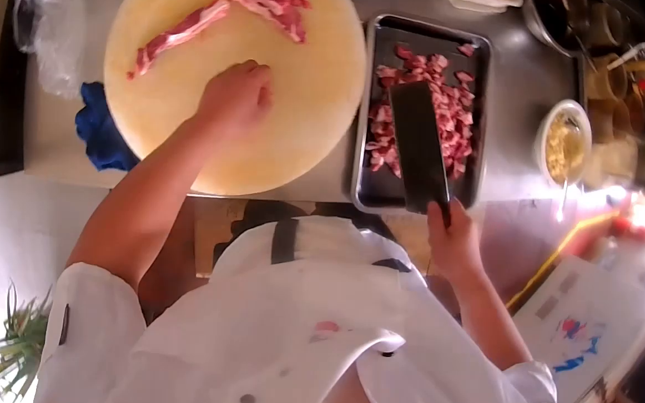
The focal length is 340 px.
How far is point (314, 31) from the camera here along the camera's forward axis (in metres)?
0.525

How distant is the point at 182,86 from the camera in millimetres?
509

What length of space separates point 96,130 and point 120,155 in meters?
0.069

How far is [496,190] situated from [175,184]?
2.195 ft

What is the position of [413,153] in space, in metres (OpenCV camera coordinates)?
(0.138, -0.068, 0.496)

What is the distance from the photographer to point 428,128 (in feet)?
1.515

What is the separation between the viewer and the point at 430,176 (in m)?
0.490

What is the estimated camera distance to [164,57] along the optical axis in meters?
0.489

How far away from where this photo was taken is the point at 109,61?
474 millimetres

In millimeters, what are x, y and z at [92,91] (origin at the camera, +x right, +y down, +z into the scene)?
(-446, -194, 524)

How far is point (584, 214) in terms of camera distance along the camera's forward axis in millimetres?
2043

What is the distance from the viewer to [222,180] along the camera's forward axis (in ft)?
1.879

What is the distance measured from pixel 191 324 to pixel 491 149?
0.678m

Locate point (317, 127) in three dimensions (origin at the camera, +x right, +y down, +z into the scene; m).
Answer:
(-0.008, -0.127, 0.575)

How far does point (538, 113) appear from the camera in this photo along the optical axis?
0.755 m

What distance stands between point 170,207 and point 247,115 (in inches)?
6.78
